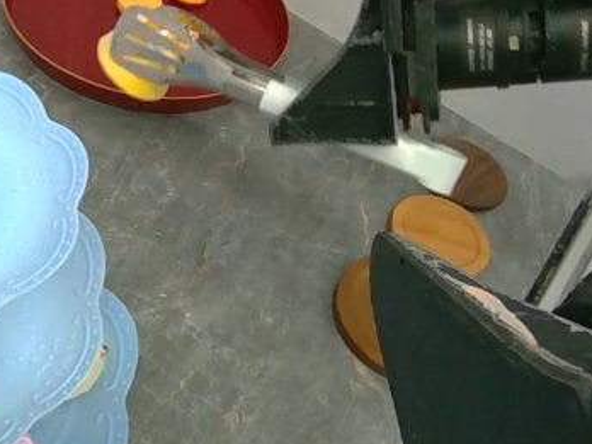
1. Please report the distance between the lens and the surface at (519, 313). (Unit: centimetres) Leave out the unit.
10.8
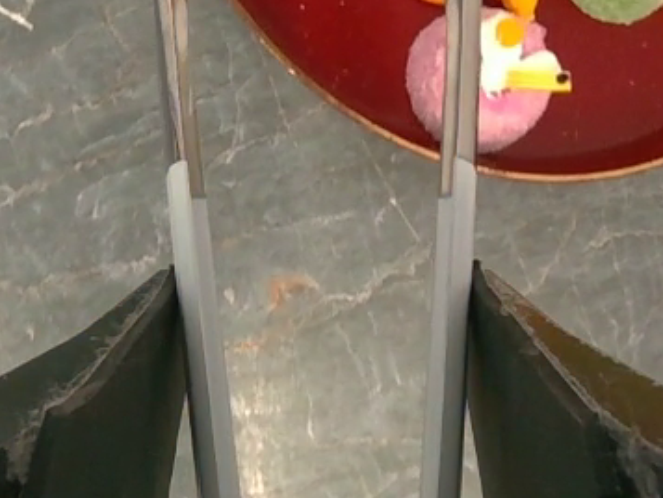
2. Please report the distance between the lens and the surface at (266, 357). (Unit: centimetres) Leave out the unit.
31.0
